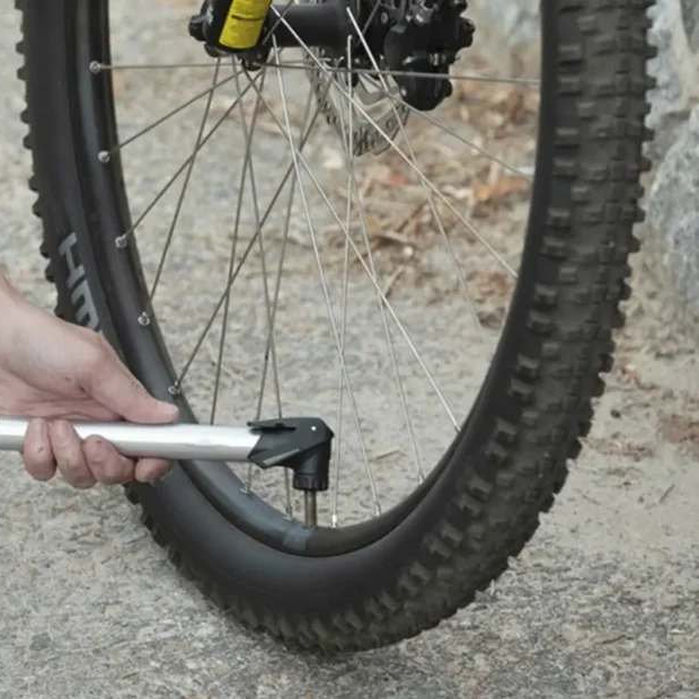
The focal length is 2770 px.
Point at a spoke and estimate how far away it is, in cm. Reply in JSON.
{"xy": [345, 301], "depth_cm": 158.7}
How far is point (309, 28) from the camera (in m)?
1.506
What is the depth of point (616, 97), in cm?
128.0
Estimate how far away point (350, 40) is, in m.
1.495
